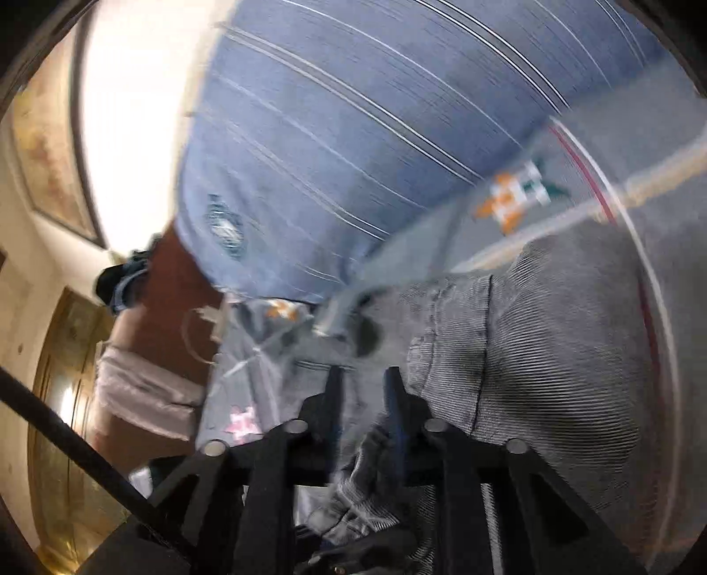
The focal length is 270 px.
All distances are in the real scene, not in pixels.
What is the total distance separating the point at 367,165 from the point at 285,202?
16.2 cm

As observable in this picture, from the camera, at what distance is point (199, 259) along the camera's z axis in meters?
0.658

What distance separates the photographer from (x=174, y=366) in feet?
2.085

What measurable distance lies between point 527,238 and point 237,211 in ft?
1.614

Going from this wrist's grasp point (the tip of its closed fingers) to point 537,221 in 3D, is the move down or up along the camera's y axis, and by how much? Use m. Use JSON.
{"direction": "up", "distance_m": 0.098}

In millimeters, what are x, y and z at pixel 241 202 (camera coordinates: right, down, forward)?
(-223, -191, 452)

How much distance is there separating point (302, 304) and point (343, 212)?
0.917ft

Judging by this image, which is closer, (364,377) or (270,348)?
(364,377)

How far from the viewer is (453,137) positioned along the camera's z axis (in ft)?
0.838

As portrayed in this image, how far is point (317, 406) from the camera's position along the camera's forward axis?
97 mm

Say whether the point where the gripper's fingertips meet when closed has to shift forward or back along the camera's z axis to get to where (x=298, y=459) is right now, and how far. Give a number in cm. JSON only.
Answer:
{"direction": "back", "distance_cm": 5.6}

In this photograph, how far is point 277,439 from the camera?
2.94 inches

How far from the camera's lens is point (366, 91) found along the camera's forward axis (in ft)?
0.810

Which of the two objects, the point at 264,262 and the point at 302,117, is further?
the point at 264,262

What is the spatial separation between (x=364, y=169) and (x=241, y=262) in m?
0.389

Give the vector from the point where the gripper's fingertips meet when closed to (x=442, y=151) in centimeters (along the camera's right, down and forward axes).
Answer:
(9.5, -21.5, 14.3)

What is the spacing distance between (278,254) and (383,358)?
348 mm

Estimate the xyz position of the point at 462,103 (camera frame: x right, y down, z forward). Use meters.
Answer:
(0.110, -0.215, 0.219)

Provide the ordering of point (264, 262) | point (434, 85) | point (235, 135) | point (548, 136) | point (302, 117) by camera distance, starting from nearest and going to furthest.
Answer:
1. point (548, 136)
2. point (434, 85)
3. point (302, 117)
4. point (235, 135)
5. point (264, 262)

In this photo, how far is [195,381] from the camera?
0.656 meters

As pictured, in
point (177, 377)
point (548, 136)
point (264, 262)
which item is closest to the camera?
point (548, 136)

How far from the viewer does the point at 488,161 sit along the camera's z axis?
0.865ft

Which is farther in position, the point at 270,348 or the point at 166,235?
the point at 166,235

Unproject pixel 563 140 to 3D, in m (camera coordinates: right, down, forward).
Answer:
(0.172, -0.138, 0.150)

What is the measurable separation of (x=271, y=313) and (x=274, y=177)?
32.1 centimetres

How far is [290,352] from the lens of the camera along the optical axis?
1.778 ft

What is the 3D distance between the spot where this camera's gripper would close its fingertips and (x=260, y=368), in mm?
477
